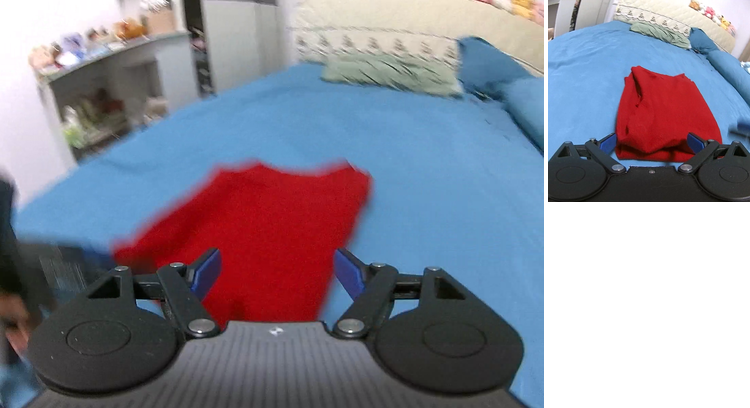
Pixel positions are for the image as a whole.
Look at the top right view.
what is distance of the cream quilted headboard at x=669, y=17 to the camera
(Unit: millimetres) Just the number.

1142

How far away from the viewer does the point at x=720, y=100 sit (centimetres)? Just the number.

41.6

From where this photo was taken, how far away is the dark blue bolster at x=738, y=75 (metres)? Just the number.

0.644

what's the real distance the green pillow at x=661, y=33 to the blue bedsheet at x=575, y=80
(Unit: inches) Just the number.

39.1

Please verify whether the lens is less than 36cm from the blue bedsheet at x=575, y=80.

Yes.

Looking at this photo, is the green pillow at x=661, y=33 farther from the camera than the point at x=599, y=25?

Yes.

